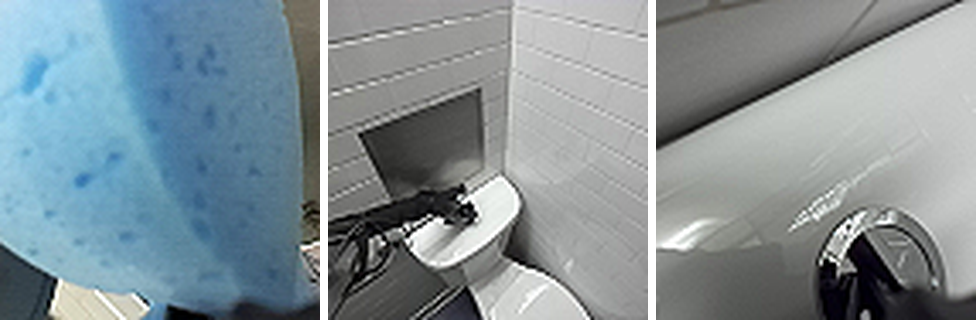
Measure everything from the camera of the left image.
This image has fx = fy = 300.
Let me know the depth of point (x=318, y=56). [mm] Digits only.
380

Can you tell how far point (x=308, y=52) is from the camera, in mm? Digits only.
385

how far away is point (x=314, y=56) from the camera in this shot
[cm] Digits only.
38.2

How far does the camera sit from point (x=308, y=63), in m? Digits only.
0.387

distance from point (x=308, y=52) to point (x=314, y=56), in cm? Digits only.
0.9

